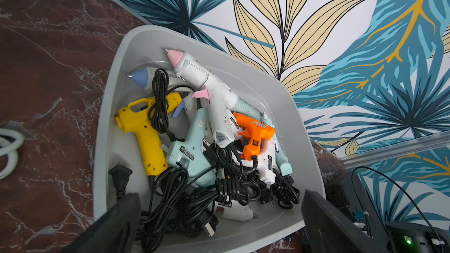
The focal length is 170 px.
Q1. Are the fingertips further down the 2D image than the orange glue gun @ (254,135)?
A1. yes

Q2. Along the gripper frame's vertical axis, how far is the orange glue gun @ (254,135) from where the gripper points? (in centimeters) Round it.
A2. down: 13 centimetres

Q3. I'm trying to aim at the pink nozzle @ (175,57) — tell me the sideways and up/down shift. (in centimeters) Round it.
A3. left: 8 centimetres, up: 2 centimetres

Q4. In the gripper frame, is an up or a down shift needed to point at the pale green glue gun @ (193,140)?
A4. down

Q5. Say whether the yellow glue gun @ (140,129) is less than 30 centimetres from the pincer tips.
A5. yes

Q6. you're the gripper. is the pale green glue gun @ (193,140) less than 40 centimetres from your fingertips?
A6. yes

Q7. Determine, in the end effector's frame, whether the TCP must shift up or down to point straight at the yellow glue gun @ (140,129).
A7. down

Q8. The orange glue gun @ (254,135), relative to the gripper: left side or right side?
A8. right

